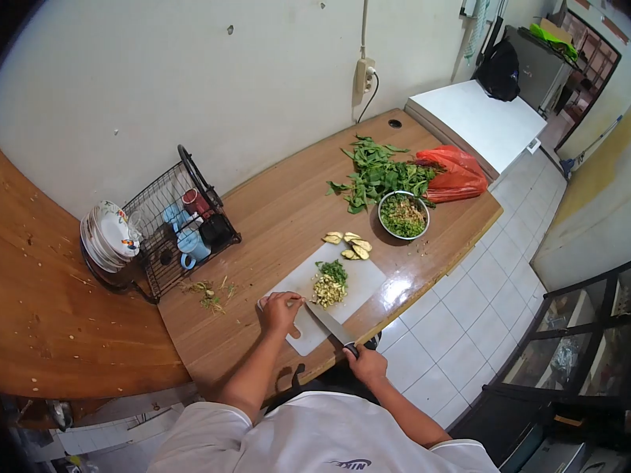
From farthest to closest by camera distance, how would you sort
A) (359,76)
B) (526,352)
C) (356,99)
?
(526,352), (356,99), (359,76)

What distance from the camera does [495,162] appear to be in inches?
32.26

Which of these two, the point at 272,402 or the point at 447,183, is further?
the point at 447,183

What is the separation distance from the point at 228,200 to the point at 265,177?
170mm

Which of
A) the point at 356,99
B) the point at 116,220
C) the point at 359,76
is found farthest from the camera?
the point at 356,99

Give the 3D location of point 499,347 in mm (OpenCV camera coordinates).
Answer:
(1269, 771, 1186)

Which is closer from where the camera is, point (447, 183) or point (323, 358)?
point (323, 358)

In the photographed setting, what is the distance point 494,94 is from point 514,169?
1.233 meters

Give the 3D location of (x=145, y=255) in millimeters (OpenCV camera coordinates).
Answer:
(-679, 70, 788)

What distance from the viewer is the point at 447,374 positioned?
1.164m

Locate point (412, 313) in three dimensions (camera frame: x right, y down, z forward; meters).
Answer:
(0.599, 0.478, 1.367)

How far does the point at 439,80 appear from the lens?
1.012 metres

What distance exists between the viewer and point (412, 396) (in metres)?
1.145

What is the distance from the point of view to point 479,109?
981 mm

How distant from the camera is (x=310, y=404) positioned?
40.2 cm

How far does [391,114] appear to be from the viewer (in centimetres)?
104.3

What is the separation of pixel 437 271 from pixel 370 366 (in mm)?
409

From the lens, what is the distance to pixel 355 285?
746mm

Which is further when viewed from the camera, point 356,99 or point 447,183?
point 356,99

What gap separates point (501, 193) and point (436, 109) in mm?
1326

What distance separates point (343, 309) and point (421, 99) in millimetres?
1055

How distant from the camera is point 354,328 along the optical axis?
0.696 m

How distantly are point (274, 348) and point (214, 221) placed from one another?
0.422m
